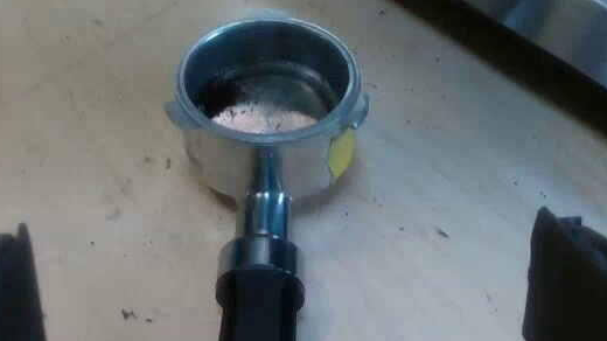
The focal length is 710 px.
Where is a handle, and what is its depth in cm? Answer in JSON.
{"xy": [262, 298], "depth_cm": 19.6}
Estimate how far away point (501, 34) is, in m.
0.279
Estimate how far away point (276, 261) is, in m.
0.203
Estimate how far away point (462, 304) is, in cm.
22.6
